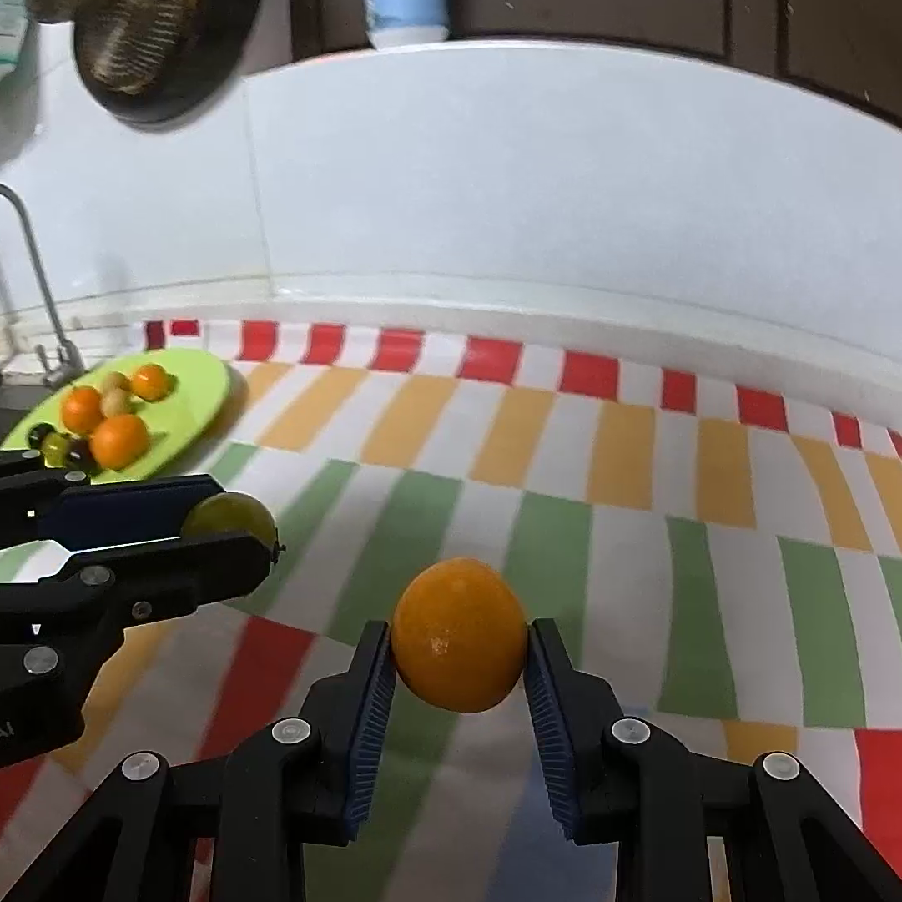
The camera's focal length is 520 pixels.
Input: Moving at the same steady speed straight from the camera, which could the gripper reach last, the tap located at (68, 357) or the green fruit located at (231, 511)?
Output: the tap
Input: If the dimpled orange located at (458, 624) and the green fruit located at (231, 511) swapped places, would the dimpled orange located at (458, 624) end up farther left in the picture?
Output: yes
Input: Is it wrong to say the dimpled orange located at (458, 624) isn't to the left of the tap?
Output: no
Input: If a marble started at the striped cloth located at (736, 553) and rolled straight toward the right edge of the photo, would it cross the photo's centre line?
Output: no
Input: Suppose the tap is dragged straight away from the green fruit located at (231, 511). Which way does it move in the camera's view, right or left?
Output: left
Input: If a ripple spread out evenly in all directions from the camera, which object would it pass second, the tap or the green fruit located at (231, 511)?
Output: the tap
